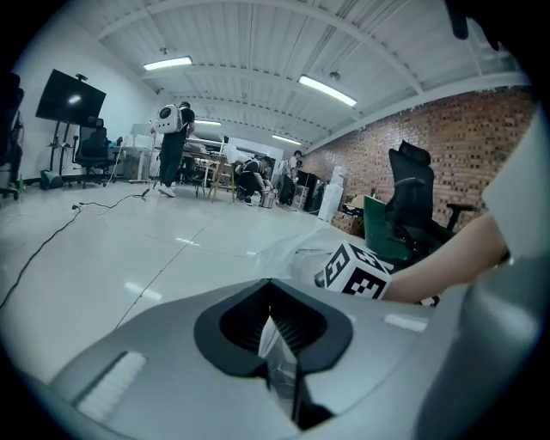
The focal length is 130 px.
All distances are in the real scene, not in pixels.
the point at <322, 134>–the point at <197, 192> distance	4412 millimeters.
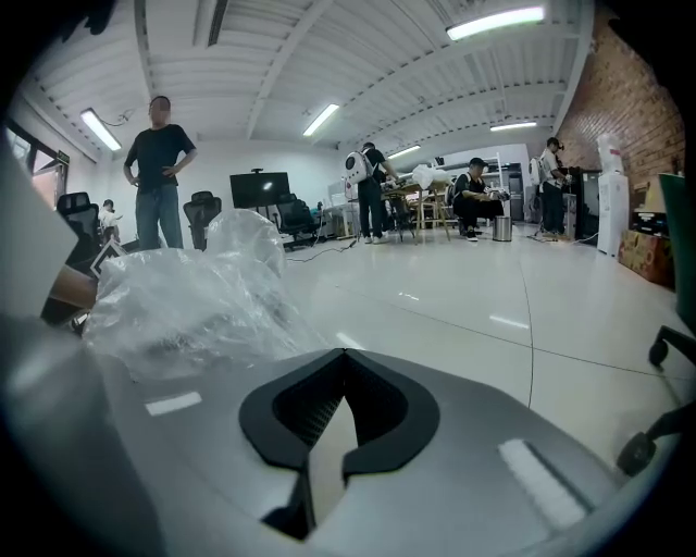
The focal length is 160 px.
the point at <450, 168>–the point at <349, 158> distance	4115 millimeters.
